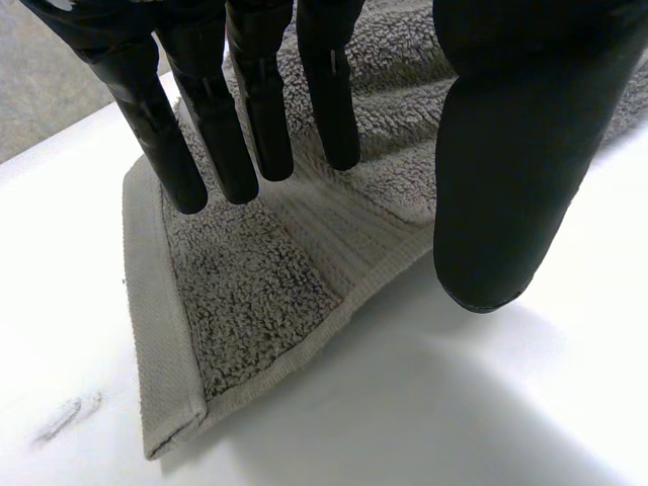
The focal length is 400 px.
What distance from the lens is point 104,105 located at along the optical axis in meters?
0.59

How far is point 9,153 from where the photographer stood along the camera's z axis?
1.851 ft

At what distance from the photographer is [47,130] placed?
575mm

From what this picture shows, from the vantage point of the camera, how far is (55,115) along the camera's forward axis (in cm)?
57.2

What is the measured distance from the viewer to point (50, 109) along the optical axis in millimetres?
566

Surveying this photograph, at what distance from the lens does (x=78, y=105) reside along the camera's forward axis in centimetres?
58.1

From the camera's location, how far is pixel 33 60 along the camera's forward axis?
535mm

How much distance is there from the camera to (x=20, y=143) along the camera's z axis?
22.28 inches

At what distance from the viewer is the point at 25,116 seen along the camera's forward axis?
0.56m
